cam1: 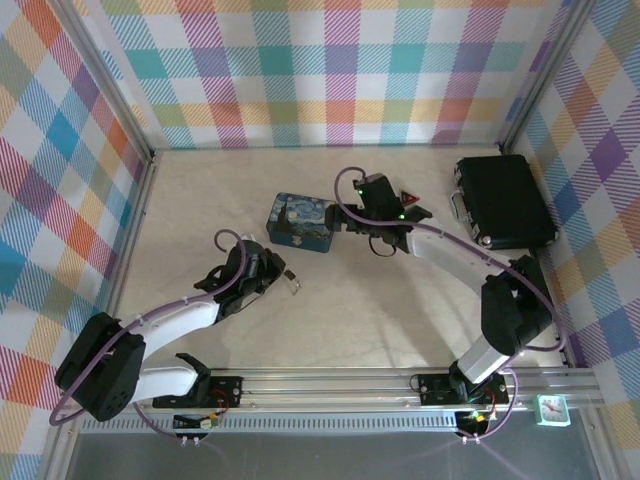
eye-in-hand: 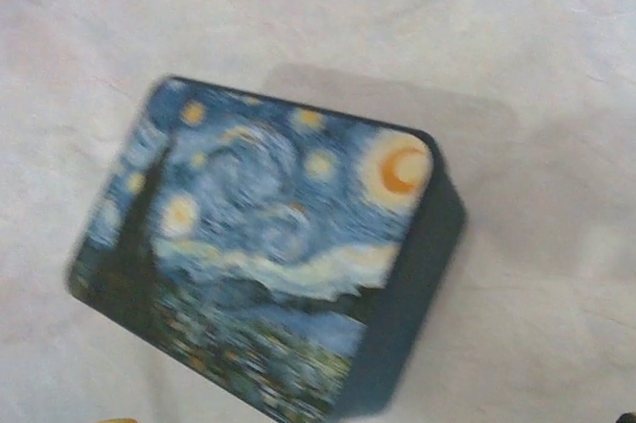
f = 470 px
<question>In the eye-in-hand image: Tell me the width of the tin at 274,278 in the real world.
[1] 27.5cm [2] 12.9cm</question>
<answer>2</answer>
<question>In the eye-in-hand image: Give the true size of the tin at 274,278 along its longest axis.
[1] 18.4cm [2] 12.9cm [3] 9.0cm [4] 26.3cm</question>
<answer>1</answer>
